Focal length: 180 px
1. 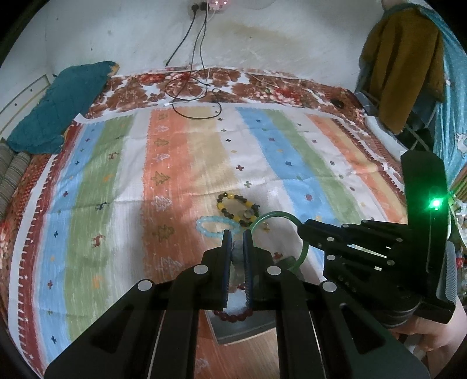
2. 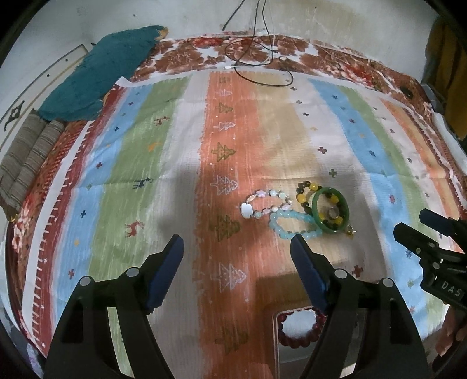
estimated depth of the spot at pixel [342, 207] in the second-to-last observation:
15.8 inches
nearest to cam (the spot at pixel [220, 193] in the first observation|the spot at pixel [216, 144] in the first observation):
the spot at pixel [220, 193] in the first observation
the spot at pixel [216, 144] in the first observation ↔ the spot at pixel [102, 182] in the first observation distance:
12.2 inches
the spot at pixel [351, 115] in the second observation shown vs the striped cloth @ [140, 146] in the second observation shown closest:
the striped cloth @ [140, 146] in the second observation shown
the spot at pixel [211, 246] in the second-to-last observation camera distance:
11.6 inches
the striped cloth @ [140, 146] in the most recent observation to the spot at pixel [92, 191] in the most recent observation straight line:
5.2 inches
